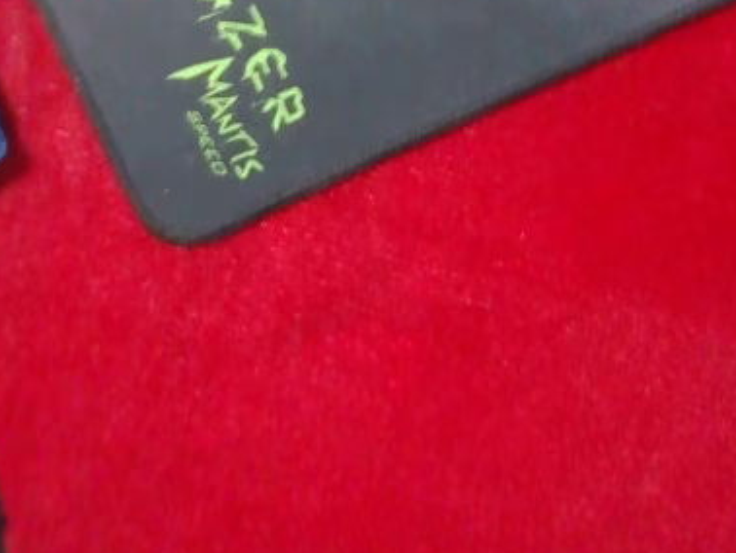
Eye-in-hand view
Say the depth of the spot at (x=187, y=513). 402 millimetres
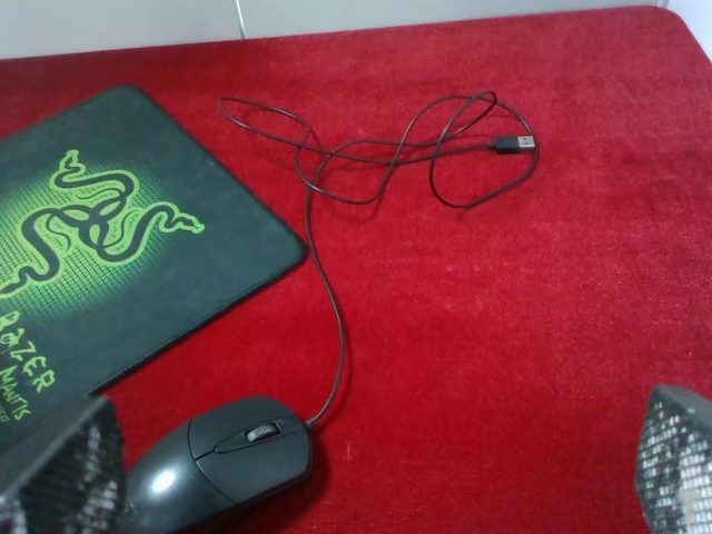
Say the depth of the spot at (x=353, y=86). 590 millimetres
